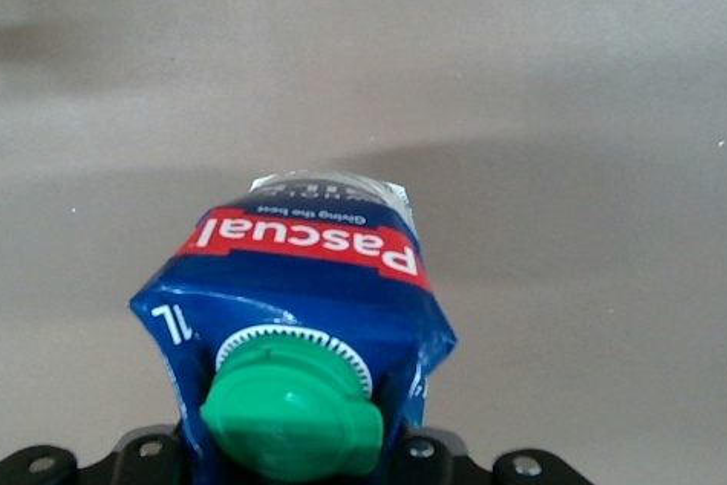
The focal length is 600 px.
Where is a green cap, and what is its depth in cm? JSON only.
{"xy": [293, 409], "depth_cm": 11.5}
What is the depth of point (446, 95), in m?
0.395
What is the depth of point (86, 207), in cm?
40.9
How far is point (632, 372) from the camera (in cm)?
44.3
